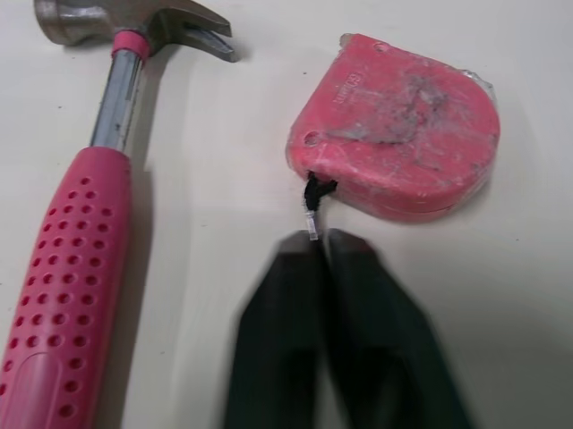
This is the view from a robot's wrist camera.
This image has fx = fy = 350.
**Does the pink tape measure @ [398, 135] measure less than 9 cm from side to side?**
yes

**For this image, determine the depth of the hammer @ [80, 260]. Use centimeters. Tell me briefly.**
The hammer @ [80, 260] has a depth from the camera of 8.6 cm.

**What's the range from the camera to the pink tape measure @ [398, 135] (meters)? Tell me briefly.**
The pink tape measure @ [398, 135] is at a depth of 0.100 m.

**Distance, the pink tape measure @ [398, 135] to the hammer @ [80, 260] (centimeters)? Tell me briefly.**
The hammer @ [80, 260] lies at a distance from the pink tape measure @ [398, 135] of about 9.1 cm.

